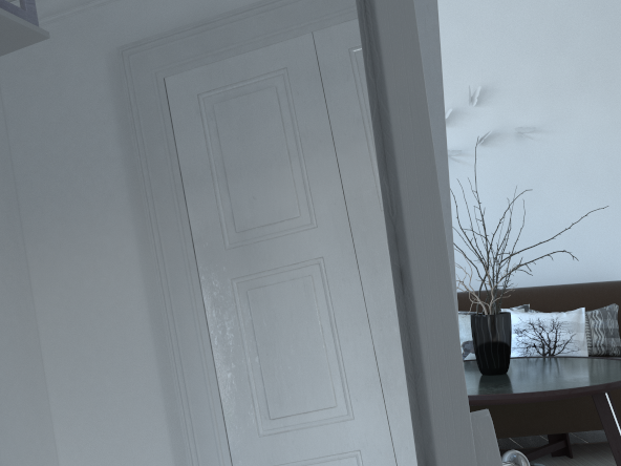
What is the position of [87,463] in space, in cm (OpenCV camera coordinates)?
(-12, 13, 51)

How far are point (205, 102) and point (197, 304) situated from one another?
0.13m

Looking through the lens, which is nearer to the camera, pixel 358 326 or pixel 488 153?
pixel 358 326

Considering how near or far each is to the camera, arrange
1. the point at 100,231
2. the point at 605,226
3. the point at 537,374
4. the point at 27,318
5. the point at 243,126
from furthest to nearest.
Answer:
the point at 605,226 > the point at 537,374 > the point at 243,126 > the point at 100,231 > the point at 27,318

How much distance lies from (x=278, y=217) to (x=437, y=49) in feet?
2.45

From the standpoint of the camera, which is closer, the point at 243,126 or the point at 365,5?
the point at 243,126

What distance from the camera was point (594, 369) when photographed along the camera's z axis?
3.94 meters

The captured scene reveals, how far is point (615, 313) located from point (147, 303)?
480 cm

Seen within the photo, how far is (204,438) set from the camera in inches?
21.6

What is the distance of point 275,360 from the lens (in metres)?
0.59

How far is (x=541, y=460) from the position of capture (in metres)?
4.46

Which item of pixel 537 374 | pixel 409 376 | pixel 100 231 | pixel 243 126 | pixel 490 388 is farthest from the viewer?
pixel 537 374

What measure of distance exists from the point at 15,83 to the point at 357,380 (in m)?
0.28

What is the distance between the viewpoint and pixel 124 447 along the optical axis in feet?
1.70

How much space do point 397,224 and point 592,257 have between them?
4.98 m

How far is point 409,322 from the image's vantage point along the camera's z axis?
25.9 inches

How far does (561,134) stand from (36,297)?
520 cm

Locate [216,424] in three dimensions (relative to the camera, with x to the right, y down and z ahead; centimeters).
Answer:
(-6, 12, 56)

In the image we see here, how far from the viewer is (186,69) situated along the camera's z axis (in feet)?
1.93

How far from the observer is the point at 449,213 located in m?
1.28

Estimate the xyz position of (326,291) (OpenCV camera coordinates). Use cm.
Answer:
(1, 4, 62)

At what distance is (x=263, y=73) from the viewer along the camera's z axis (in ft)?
2.04
